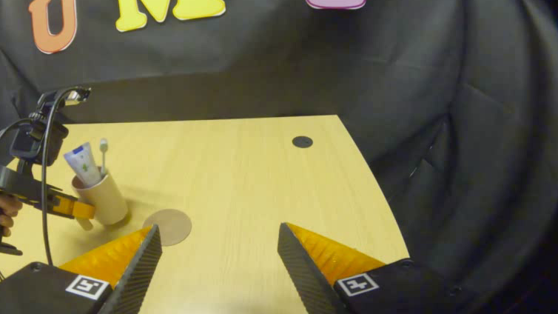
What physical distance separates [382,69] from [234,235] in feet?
2.012

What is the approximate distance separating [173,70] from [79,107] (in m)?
0.454

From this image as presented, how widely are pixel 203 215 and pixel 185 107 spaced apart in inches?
16.88

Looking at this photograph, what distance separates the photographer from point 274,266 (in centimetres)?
33.5

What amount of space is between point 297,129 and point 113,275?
60.9 cm

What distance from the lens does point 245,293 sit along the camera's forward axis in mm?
293

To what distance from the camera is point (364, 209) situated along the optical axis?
16.80 inches

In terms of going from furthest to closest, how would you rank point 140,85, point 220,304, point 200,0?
1. point 140,85
2. point 200,0
3. point 220,304

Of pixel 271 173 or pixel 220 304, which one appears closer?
pixel 220 304

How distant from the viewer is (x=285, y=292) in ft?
0.976

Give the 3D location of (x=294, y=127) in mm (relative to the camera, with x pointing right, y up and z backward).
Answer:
(44, 91, -665)

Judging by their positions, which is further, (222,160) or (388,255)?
(222,160)

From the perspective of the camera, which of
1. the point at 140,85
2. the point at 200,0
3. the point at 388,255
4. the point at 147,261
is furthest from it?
the point at 140,85

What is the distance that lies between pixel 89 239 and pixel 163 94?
1.725 feet

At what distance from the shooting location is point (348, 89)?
65.9 centimetres

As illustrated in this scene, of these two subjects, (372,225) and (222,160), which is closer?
(372,225)

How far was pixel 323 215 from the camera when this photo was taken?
0.419 meters

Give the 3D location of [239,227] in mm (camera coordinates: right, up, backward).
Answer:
(-62, -140, -394)

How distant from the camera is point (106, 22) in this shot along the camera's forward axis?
1.610 ft

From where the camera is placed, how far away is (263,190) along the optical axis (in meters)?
0.471

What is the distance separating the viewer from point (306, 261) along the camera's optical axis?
0.112 meters

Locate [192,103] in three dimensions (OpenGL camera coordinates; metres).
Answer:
(-0.261, 0.183, -0.670)

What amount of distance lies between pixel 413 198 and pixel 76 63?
141.8 cm
